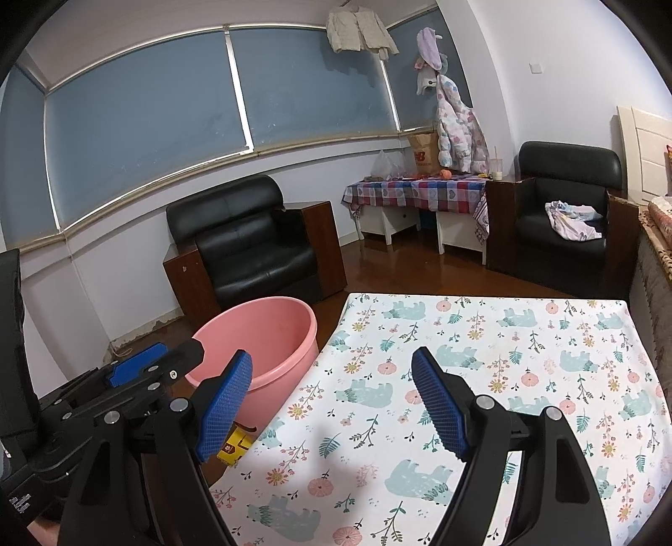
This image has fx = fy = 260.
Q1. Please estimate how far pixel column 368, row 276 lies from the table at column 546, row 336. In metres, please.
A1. ~1.44 metres

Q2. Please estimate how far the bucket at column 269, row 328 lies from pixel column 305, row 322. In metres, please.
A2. ~0.11 metres

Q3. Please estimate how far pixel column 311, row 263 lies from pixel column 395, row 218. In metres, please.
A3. ~1.12 metres

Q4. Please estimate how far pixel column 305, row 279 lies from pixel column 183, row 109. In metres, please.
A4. ~1.53 metres

